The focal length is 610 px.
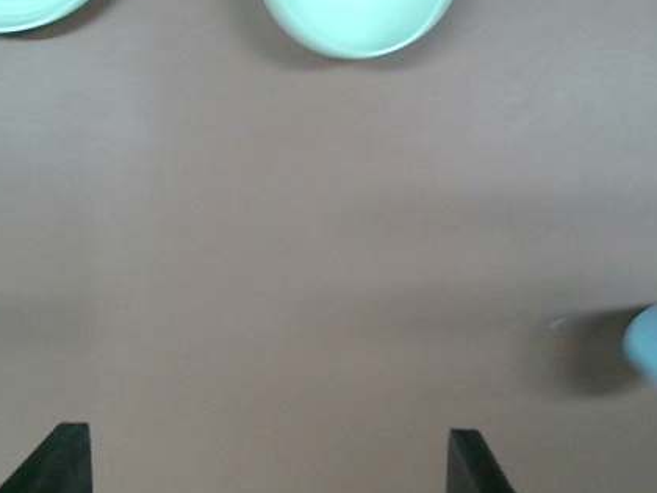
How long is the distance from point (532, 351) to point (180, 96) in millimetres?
362

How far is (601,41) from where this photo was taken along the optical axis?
0.489 meters

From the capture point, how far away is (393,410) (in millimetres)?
526

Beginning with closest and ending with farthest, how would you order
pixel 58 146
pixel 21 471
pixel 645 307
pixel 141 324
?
pixel 21 471 < pixel 58 146 < pixel 141 324 < pixel 645 307

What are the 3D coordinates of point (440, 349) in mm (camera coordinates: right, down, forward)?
(94, 88, 521)

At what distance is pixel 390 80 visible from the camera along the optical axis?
0.478 metres

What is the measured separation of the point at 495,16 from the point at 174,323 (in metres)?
0.355

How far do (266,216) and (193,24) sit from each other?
0.159 meters

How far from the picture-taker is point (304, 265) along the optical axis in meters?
0.496

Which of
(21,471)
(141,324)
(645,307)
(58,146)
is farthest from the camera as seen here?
(645,307)

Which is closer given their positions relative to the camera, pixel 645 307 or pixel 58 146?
pixel 58 146

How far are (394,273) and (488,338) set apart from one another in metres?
0.101

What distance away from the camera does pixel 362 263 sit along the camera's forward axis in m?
0.501

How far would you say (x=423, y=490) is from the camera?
54.2 cm

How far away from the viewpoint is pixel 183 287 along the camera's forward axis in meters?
0.489

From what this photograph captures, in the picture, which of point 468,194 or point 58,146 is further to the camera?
point 468,194

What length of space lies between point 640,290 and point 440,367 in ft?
0.608

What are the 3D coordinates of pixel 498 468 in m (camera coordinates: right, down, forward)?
(0.036, 0.048, 0.133)

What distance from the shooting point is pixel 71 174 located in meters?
0.465

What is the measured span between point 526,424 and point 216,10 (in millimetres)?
434

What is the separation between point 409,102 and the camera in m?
0.482

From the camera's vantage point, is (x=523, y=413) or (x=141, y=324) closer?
(x=141, y=324)

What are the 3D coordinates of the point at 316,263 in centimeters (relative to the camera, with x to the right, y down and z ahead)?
(-1.0, 1.4, 49.7)
